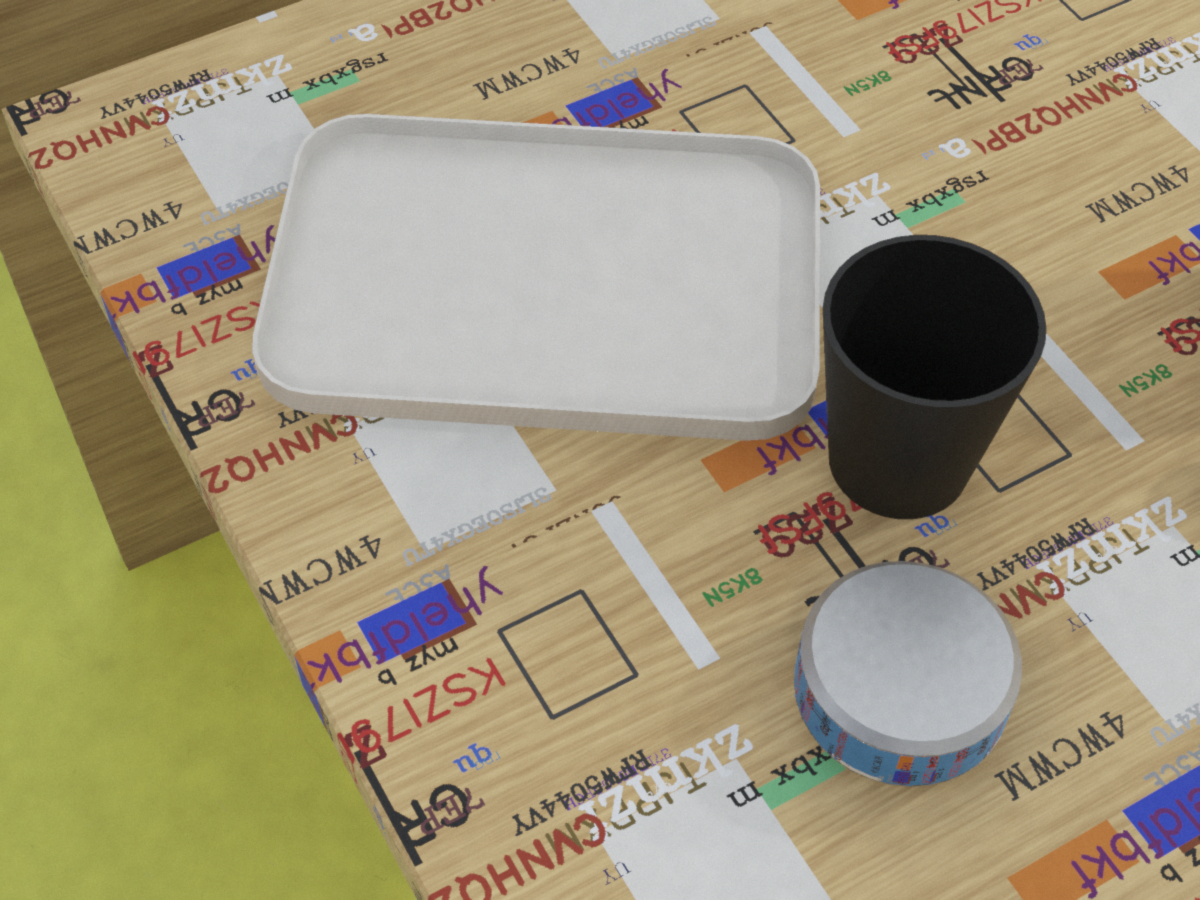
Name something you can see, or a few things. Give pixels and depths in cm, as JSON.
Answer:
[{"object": "tray", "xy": [545, 278], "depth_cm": 84.2}, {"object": "can", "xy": [906, 673], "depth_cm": 68.7}]

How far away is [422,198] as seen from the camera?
870 mm

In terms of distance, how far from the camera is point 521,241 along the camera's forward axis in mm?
855

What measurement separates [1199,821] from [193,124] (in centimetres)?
56.9

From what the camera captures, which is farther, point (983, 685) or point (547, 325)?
point (547, 325)

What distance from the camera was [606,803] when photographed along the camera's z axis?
27.29 inches

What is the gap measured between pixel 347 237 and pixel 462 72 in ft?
0.413

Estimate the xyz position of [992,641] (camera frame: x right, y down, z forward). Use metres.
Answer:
(0.151, 0.074, 0.695)

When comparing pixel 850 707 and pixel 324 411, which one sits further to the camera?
pixel 324 411

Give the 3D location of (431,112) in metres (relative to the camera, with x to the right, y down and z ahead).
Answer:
(-0.085, -0.170, 0.908)

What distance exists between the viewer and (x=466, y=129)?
889mm

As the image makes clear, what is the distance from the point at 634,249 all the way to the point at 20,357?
1.100 m

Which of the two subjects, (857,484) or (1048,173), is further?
(1048,173)

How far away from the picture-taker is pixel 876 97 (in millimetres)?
917

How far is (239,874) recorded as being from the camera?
1.475 meters

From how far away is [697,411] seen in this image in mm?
798

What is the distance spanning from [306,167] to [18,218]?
472mm

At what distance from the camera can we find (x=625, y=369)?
0.811 metres
